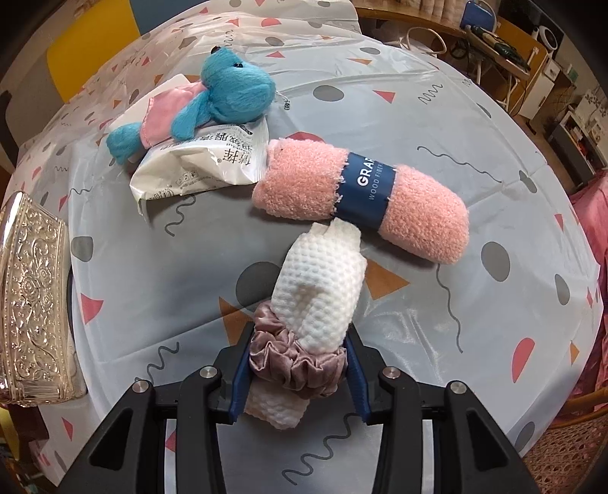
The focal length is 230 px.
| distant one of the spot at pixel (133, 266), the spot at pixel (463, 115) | the spot at pixel (463, 115) |
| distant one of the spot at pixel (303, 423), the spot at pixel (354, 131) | the spot at pixel (354, 131) |
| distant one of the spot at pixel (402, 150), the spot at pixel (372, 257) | the spot at pixel (402, 150) |
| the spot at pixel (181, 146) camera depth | 12.5 cm |
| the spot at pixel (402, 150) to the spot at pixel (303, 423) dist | 20.8 cm |
